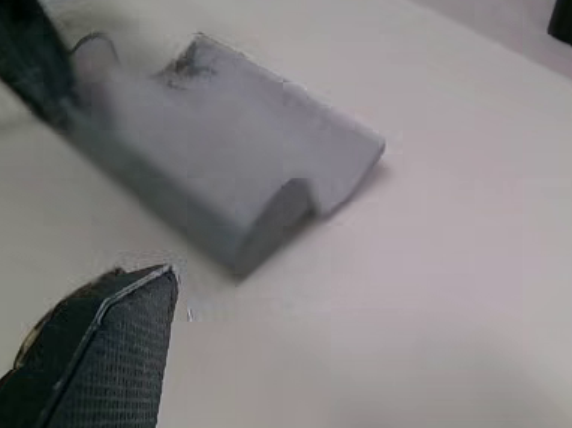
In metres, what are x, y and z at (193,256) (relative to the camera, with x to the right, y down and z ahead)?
(-0.042, 0.020, 0.276)

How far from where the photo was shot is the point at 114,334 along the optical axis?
0.249 ft

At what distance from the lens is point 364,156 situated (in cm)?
33.8

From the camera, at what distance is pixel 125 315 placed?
8.0 centimetres

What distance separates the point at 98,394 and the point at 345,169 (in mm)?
271

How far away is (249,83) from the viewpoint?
0.379m

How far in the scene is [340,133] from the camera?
13.76 inches

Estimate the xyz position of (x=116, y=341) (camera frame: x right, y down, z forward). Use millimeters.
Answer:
(-21, 16, 76)

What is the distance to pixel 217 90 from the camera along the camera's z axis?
0.376m

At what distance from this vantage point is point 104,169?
0.317 metres

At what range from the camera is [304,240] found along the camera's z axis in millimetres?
289

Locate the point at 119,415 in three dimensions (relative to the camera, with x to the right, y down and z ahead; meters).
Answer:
(-0.021, 0.026, 0.075)

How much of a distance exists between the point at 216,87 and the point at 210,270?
0.493ft

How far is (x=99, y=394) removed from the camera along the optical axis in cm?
7.0

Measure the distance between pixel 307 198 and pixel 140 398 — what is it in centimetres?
21.5

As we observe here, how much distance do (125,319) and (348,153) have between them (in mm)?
271
